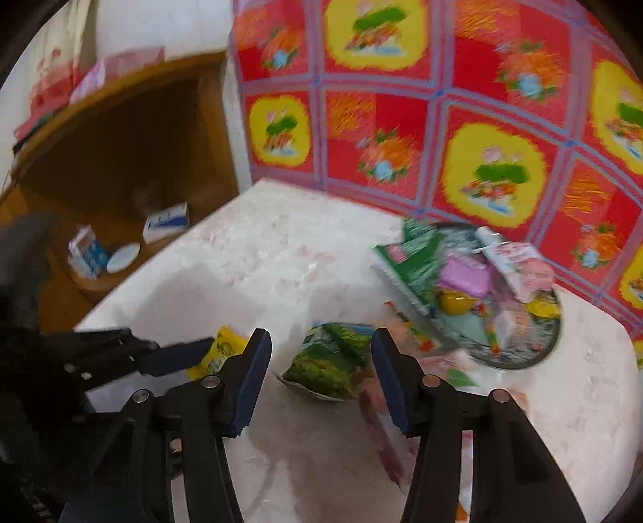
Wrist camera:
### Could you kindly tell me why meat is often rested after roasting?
Resting helps the meat hold on to its juices when it is sliced.

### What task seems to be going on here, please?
Picking up or sorting small packets

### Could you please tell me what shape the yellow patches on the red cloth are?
They are roughly round with scalloped, wavy edges.

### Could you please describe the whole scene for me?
Black gripper jaws reach over a pale, marbled tabletop scattered with colourful packets, and more packets and small items are heaped on a dark round dish. Behind the table hangs a bright red patterned cloth with yellow patches and floral designs. A curved wooden shelf holding a few small items stands to the left.

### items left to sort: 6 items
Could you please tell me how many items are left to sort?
6 items

### Between the plate at <519, 358> and the surface at <248, 401>, which is at greater depth?
the plate at <519, 358>

